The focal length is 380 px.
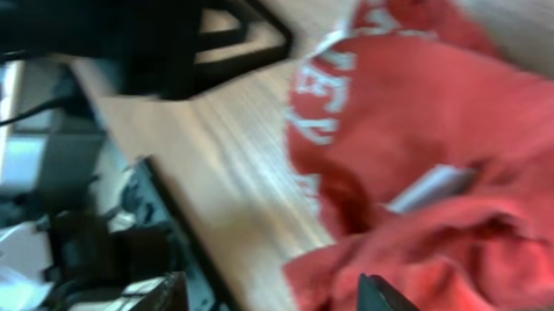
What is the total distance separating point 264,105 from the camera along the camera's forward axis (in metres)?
0.369

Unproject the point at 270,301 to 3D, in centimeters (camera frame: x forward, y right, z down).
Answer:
(36.6, -0.7, 14.2)

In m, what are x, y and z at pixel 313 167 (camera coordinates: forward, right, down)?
(0.224, 0.021, 0.007)

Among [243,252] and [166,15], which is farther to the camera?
[243,252]

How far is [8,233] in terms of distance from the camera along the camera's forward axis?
12.84 inches

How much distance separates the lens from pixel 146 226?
471 mm

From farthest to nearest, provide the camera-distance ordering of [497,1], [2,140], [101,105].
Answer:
[2,140], [101,105], [497,1]

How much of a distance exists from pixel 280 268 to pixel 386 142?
0.676ft

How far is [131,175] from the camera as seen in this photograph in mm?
513

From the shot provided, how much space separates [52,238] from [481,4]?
393 millimetres

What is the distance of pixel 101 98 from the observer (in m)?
0.643

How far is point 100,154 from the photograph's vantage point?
142.3 centimetres

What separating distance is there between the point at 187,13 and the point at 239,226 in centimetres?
27.3

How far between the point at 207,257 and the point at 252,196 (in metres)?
0.105

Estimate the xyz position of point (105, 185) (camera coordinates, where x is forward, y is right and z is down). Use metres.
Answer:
(1.418, -0.645, 0.111)

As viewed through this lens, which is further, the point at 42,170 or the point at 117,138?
the point at 42,170

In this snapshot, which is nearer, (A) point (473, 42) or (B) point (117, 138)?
(A) point (473, 42)

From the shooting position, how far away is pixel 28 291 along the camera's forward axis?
308 mm

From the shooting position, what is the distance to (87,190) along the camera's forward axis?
4.831ft

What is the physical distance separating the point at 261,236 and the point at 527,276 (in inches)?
10.02

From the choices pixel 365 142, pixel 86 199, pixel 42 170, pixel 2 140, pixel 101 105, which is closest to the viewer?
pixel 365 142

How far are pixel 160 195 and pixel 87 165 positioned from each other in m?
1.098

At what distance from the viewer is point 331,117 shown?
207 millimetres
